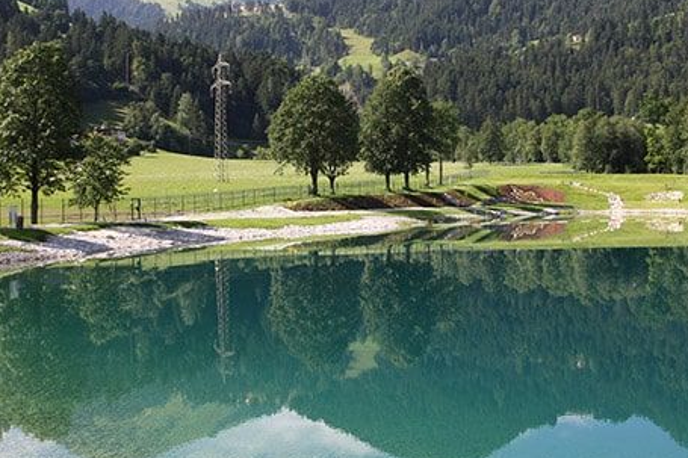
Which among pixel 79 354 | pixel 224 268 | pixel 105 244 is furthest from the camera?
pixel 105 244

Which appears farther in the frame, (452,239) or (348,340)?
(452,239)

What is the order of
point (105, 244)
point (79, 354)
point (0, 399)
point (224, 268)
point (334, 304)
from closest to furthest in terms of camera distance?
point (0, 399) → point (79, 354) → point (334, 304) → point (224, 268) → point (105, 244)

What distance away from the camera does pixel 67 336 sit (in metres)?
33.7

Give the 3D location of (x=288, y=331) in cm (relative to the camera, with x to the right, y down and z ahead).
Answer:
(-234, 434, 3427)

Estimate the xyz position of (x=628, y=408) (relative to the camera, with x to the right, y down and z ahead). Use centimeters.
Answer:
(796, 503, 2222)

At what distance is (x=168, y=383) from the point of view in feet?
86.6

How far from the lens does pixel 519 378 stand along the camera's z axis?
84.0ft

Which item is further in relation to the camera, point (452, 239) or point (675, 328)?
point (452, 239)

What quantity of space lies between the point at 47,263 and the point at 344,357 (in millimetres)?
31998

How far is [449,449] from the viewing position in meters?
19.3

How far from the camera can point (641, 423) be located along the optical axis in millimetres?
20942

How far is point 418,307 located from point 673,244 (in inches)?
1307

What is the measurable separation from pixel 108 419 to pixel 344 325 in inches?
574

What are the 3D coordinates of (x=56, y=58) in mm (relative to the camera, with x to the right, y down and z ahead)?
(-21531, -12861, 60983)

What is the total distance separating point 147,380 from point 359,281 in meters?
21.2

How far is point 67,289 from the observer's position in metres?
44.7

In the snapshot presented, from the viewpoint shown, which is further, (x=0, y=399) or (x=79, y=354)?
(x=79, y=354)

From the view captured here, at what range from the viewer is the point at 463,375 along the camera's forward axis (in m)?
26.3

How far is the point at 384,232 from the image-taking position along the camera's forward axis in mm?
76327

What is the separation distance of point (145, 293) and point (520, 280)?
20555mm

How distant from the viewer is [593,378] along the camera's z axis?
2545 centimetres

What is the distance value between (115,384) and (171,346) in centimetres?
562
